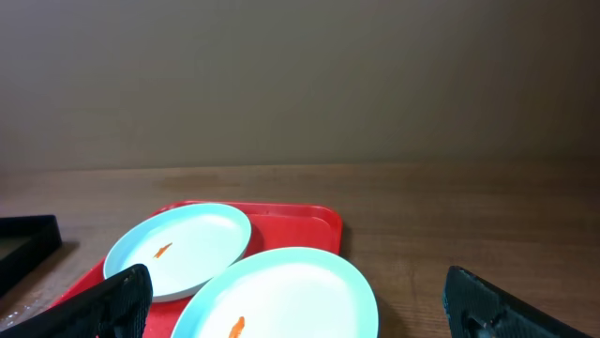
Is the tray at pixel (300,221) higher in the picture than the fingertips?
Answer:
yes
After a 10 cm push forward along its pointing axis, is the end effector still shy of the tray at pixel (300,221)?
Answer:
yes
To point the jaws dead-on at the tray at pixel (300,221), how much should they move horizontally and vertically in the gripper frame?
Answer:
0.2 cm right and 18.6 cm down
